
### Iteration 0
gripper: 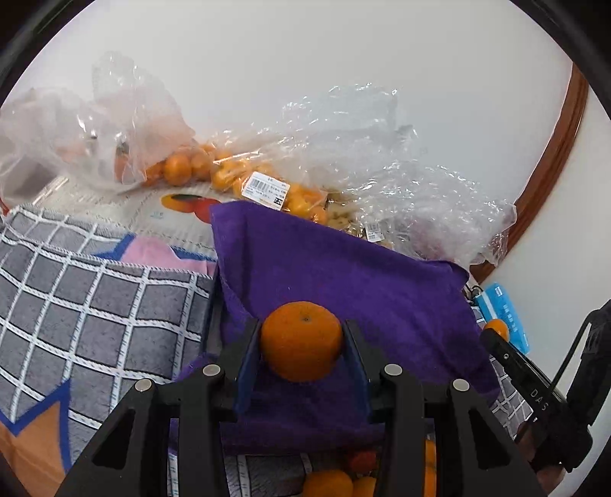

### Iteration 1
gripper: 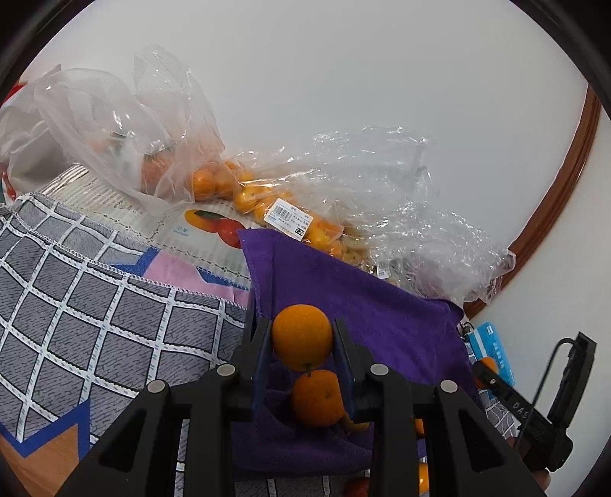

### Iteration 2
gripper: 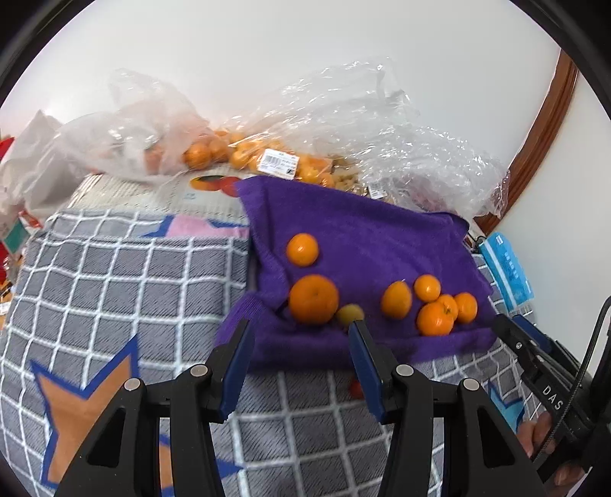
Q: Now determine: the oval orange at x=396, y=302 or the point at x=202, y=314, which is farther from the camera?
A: the oval orange at x=396, y=302
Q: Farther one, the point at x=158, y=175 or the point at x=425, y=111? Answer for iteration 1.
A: the point at x=425, y=111
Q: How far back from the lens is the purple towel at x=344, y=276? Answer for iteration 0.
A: 25.8 cm
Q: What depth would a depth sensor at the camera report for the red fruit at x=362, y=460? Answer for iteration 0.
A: 10.7 cm
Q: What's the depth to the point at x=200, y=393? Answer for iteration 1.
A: 6.3 cm
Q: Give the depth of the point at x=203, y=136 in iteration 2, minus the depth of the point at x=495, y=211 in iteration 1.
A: -11.9 cm
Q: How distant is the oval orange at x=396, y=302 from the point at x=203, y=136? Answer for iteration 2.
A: 34.2 cm
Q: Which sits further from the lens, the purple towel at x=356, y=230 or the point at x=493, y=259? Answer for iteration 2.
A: the point at x=493, y=259
